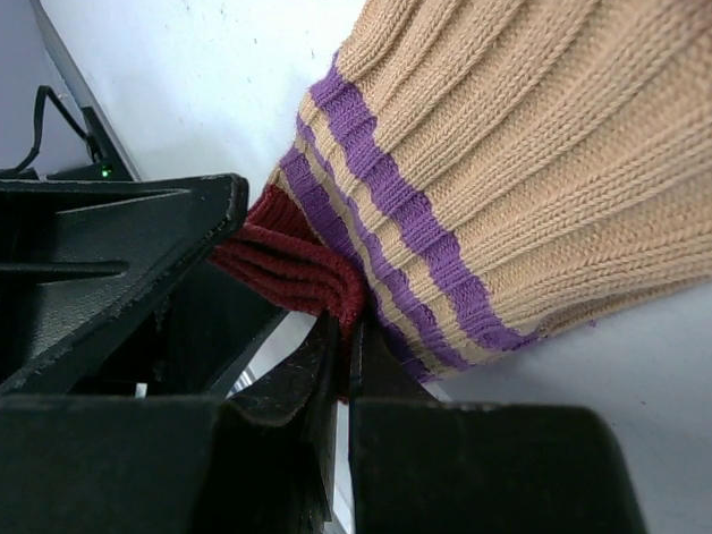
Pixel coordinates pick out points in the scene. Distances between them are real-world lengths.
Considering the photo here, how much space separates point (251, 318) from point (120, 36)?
0.237 m

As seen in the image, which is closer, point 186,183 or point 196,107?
point 186,183

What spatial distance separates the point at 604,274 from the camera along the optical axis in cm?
6.9

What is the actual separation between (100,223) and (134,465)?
109 mm

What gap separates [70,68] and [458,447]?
0.632 m

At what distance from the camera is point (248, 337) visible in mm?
164

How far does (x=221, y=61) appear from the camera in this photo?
0.574 ft

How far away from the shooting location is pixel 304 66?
0.130m

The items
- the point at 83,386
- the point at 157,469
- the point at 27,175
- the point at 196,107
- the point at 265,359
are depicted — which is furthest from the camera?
the point at 27,175

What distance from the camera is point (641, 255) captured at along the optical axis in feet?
0.211

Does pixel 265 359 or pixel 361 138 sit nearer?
pixel 361 138

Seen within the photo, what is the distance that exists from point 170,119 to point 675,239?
27.0 cm

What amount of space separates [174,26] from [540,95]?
0.192 metres

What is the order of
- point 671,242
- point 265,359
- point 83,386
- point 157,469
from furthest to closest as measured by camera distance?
point 265,359, point 83,386, point 671,242, point 157,469

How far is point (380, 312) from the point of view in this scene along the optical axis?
0.403 ft

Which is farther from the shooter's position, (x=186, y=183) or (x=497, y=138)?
(x=186, y=183)

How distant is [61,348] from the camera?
0.109 meters

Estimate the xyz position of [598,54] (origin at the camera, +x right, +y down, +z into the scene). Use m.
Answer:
(0.034, -0.029, 0.060)

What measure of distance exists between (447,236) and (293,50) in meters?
0.078

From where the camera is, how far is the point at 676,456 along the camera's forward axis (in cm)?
8.0

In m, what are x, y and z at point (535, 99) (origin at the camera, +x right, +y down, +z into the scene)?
(0.029, -0.027, 0.070)

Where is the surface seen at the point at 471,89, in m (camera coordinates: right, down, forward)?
(0.020, -0.032, 0.078)

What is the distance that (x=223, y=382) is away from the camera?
17.1cm
